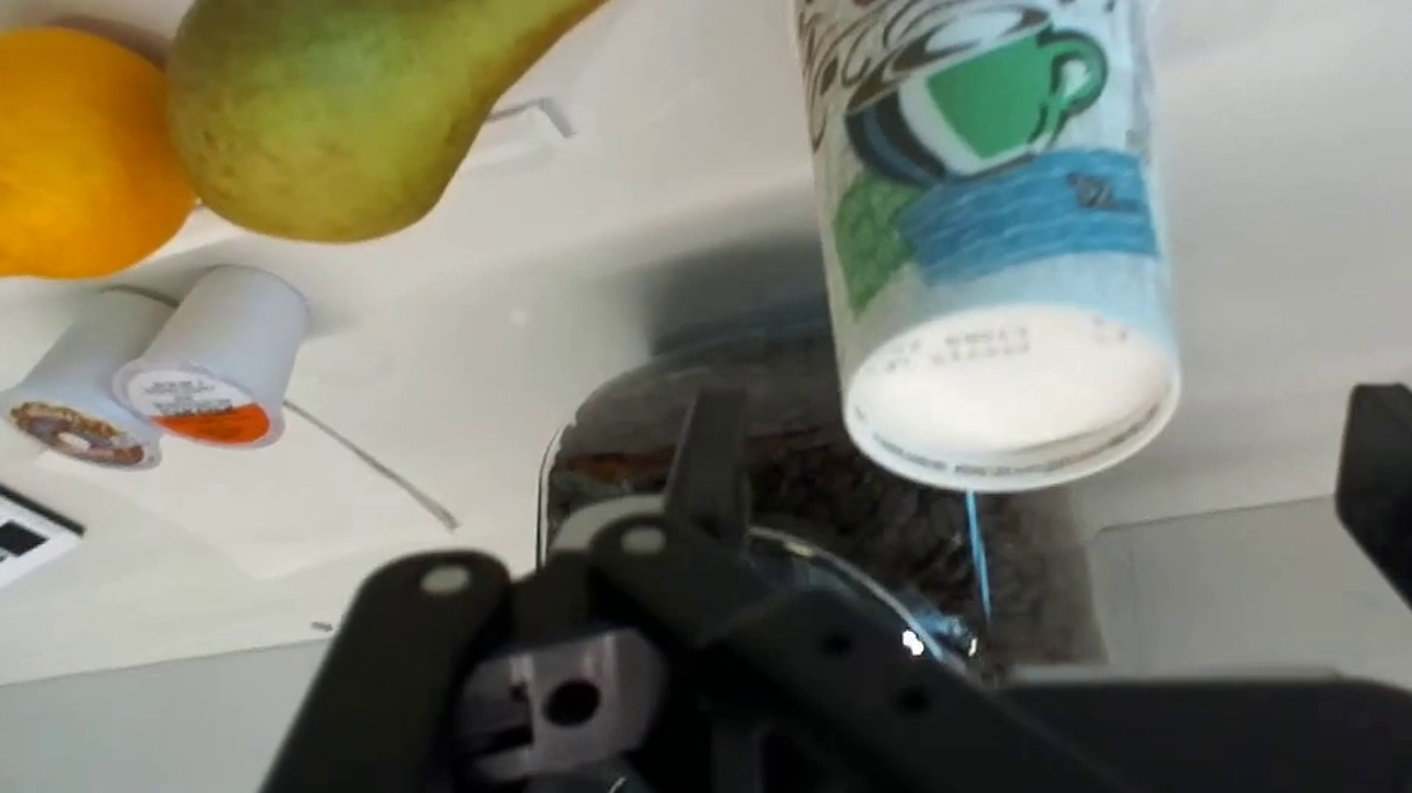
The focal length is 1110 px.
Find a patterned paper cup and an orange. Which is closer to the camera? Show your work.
Patterned paper cup: pixel (987, 137), depth ≈ 21.2 cm
Orange: pixel (46, 154), depth ≈ 27.4 cm
Comparison: 21.2 < 27.4
Answer: patterned paper cup
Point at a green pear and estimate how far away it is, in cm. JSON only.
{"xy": [383, 80], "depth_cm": 25.5}
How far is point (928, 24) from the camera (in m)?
0.23
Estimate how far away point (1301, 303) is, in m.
0.36
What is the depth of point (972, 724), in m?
0.08
